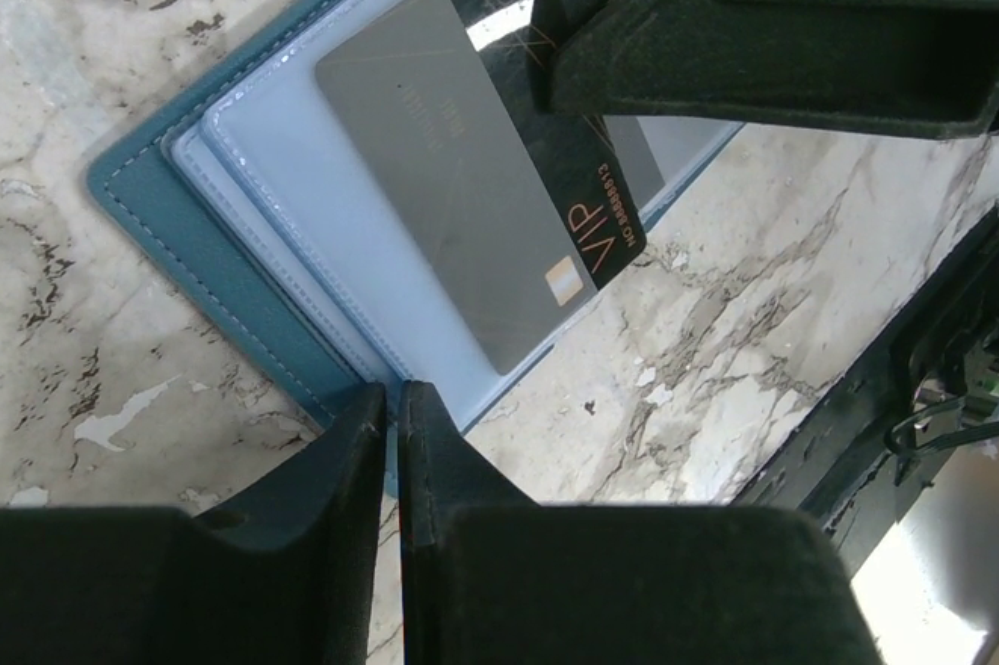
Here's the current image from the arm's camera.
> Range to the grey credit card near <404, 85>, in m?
0.129 m
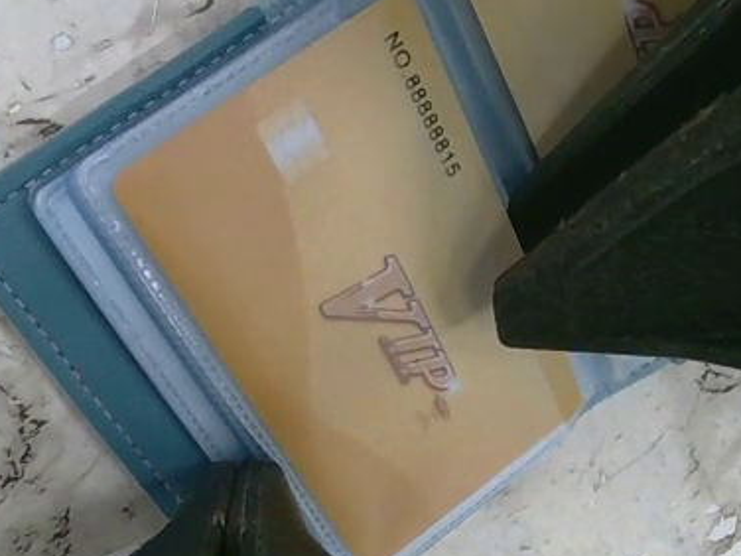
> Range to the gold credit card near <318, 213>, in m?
0.136 m
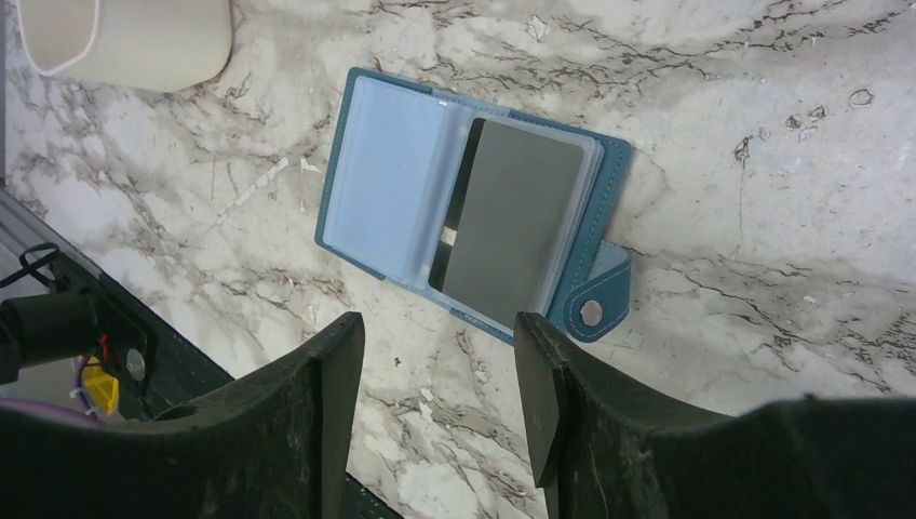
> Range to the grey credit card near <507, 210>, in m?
0.210 m
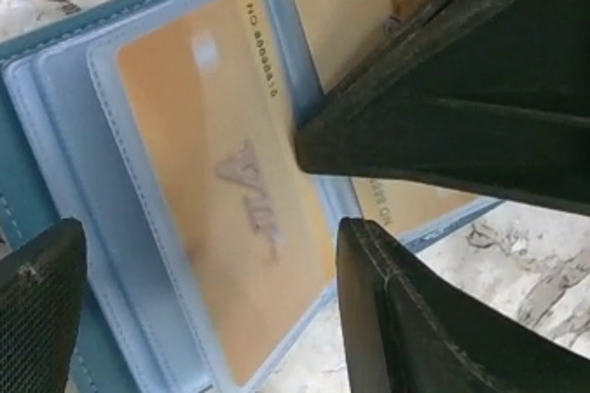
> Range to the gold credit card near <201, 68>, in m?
0.180 m
